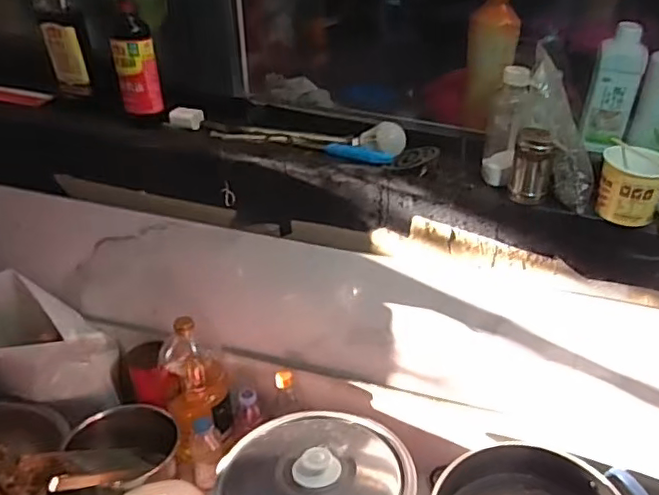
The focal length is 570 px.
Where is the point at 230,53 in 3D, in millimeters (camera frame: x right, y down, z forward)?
(-161, -336, 1098)

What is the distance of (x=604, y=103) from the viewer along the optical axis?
3.077 feet

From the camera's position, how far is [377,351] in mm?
1096

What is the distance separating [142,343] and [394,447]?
648 millimetres

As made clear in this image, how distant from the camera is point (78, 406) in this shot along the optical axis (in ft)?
4.138

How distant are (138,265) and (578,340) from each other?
891 millimetres

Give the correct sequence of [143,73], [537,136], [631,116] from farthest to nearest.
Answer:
1. [143,73]
2. [631,116]
3. [537,136]

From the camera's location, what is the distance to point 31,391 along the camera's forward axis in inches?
48.75

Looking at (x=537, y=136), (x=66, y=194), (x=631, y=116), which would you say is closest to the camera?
(x=537, y=136)

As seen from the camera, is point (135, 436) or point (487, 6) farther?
point (135, 436)

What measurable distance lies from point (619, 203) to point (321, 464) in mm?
600

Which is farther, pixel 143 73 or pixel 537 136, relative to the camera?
pixel 143 73

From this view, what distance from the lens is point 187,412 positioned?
117.0 cm

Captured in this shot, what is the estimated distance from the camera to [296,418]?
3.309 ft

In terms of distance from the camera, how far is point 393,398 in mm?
1098

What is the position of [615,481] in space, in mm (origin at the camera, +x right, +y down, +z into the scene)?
(517, 425, 927)

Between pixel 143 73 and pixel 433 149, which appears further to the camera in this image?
pixel 143 73

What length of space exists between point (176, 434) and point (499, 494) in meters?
0.639

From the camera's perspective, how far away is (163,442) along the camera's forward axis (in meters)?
1.167

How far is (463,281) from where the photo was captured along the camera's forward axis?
0.974 m

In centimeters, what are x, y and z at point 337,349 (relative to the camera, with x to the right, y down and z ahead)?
(2.3, 20.5, 113.5)

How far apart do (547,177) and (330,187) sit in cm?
36.2

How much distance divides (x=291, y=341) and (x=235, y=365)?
0.117 metres
